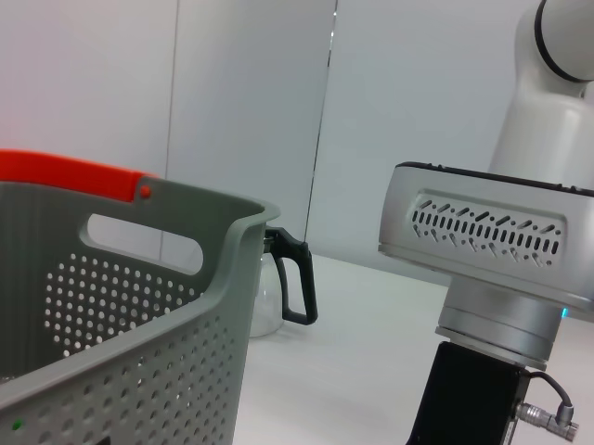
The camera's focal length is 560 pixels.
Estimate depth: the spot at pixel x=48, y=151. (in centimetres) 49.8 cm
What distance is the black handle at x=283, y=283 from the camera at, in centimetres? 62.5 cm
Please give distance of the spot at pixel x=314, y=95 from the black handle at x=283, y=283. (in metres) 0.429 m
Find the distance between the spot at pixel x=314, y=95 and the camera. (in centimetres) 94.4 cm
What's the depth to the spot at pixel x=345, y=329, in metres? 0.674 m
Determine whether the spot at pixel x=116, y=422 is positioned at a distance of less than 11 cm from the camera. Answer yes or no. No
